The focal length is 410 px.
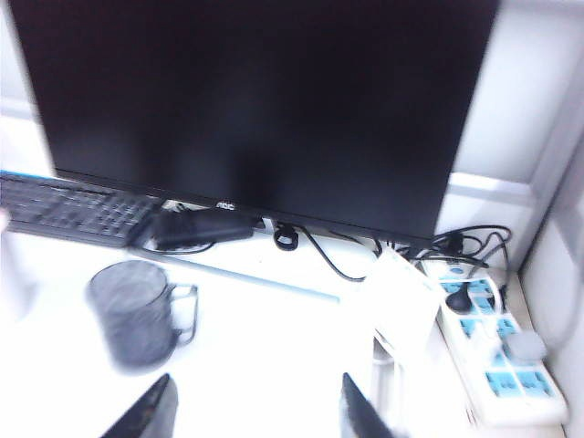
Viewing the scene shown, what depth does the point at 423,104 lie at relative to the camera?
428 mm

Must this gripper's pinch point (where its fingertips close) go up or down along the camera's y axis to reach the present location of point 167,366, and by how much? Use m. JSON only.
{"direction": "down", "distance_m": 0.124}

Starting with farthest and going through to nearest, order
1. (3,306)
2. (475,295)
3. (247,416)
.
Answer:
1. (475,295)
2. (3,306)
3. (247,416)

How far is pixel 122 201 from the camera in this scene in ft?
2.21

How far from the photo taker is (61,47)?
1.628 feet

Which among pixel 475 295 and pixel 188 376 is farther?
pixel 475 295

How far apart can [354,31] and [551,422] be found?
0.49m

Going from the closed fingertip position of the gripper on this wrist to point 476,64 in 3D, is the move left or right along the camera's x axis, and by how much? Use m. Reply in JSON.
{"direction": "right", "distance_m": 0.179}

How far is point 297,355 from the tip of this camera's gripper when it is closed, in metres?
0.40

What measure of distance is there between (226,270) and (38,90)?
1.109 ft

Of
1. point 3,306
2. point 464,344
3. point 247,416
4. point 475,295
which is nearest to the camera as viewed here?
point 247,416

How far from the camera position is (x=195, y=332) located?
0.50 metres

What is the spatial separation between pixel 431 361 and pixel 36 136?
0.82 m

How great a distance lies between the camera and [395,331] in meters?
0.52

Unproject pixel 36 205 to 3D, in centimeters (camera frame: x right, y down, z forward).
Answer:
(-40.7, -1.9, 64.9)

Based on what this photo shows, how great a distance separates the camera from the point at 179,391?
1.409 ft

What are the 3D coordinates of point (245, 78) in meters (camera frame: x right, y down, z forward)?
(-0.057, -0.154, 0.460)

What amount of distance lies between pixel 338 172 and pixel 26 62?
414 mm

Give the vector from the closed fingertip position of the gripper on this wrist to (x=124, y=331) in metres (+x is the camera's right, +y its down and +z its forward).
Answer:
(-0.161, 0.075, 0.314)

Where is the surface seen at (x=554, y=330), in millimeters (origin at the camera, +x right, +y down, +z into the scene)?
(346, 152, 560)

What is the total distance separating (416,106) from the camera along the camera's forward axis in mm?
431

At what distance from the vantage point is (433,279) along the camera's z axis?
63.9 cm

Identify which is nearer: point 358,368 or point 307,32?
point 307,32

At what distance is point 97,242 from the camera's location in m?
0.61

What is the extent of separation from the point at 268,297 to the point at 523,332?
0.33 m

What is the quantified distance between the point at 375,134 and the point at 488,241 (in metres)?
0.36

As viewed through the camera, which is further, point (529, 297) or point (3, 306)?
point (529, 297)
